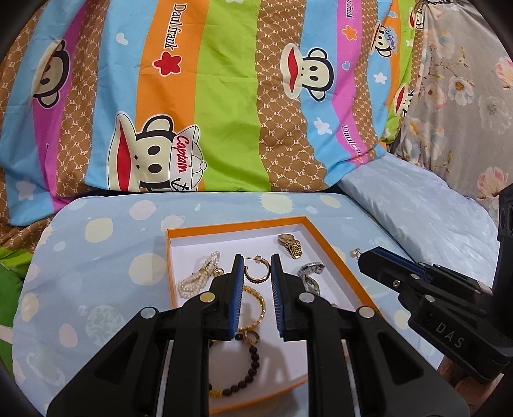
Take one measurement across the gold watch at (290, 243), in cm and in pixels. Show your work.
Physical size: about 4.5 cm
Edge pixels: (281, 233), (301, 256)
Size in the image = sqrt((301 - 281)^2 + (256 - 233)^2) = 30 px
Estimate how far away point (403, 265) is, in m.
0.106
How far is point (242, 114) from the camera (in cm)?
40.4
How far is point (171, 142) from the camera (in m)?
0.359
